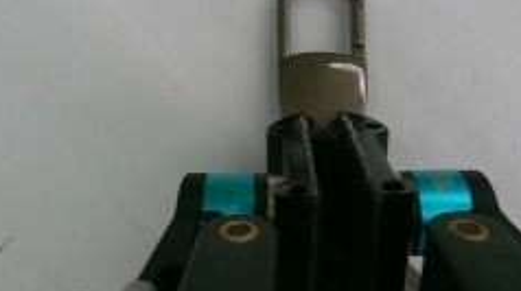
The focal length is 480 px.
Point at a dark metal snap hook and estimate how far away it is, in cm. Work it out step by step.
Location: (325, 40)
Endpoints: (279, 53), (364, 53)
Span in pixels = 364 - 279 = 85 px
Actual span ≈ 1.9 cm
Distance from the camera = focal length · actual span / span in pixels = 480 · 1.9 / 85 = 10.7 cm
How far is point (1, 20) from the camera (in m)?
0.115
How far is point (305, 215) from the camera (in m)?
0.073
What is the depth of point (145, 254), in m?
0.108
